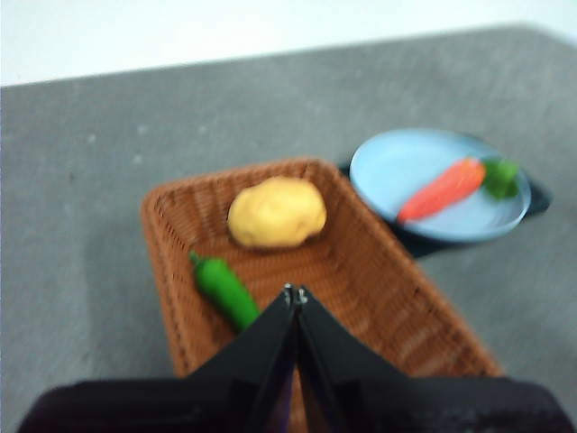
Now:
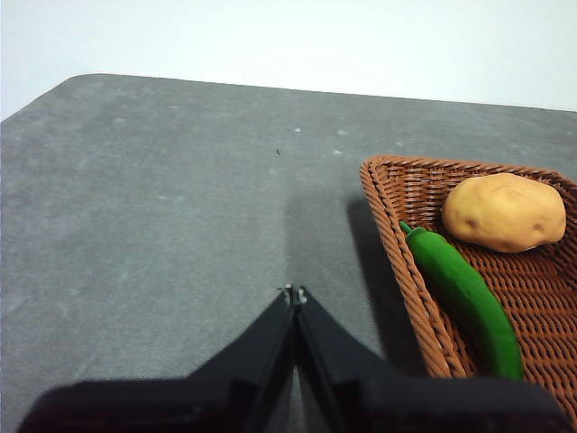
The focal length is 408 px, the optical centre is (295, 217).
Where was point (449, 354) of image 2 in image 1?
hidden
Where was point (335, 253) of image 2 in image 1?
[140, 292]
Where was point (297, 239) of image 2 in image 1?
[100, 289]
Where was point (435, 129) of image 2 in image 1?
[237, 99]
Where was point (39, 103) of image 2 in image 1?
out of view
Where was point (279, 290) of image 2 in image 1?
[85, 357]
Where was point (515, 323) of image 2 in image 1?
hidden
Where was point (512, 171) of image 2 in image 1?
[282, 170]
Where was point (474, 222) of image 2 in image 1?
[251, 233]
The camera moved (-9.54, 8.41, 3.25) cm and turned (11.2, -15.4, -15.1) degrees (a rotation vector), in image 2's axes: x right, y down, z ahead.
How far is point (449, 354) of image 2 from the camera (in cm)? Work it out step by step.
Same point in image 1: hidden, so can't triangulate
Estimated depth ≈ 19.4 cm
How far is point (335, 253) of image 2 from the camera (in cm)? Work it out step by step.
Same point in image 1: (140, 292)
Lens distortion: small
With the camera's turn undone = (140, 292) rotated by (-11.2, 15.4, 15.1) degrees = (227, 341)
Parallax in x = 227 - 335 = -108 px
Pixels from centre = 227 - 295 = -68 px
Depth = (focal length · move right - pixels from centre · move ahead) / parallax = (408 · (-9.54) - (-68) · 3.25) / (-108) = (-3892.32 - (-221)) / (-108) = -3671.32 / (-108) = 34.0 cm
